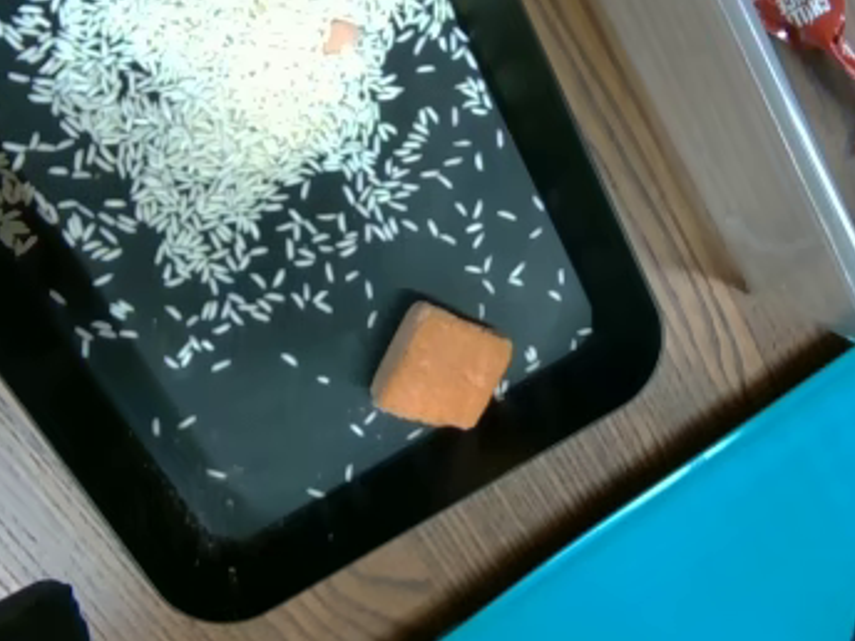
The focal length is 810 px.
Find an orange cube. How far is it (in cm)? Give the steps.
Pixel: (448, 359)
Opposite edges: (391, 348), (491, 398)
Size in the image = sqrt((491 - 391)**2 + (398 - 348)**2) = 112 px
Actual size ~ 3.9 cm
Depth = focal length * actual size / size in the image = 810 * 3.9 / 112 = 28.2 cm
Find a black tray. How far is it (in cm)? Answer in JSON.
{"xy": [249, 498], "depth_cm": 29.3}
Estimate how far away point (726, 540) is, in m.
0.341
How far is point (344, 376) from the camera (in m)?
0.291
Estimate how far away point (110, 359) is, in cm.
27.2
